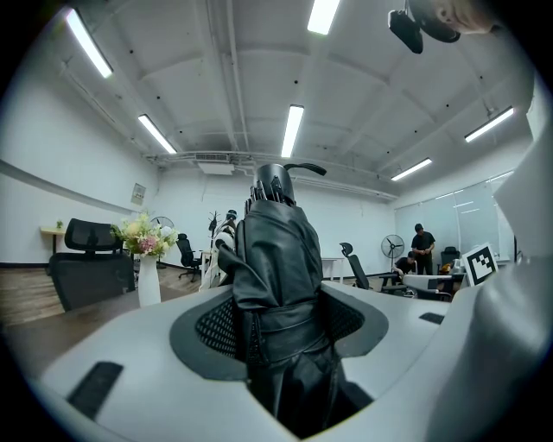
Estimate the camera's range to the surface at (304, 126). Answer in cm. 248.4 cm
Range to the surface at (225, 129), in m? 2.248 m
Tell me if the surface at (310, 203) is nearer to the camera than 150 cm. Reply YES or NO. NO
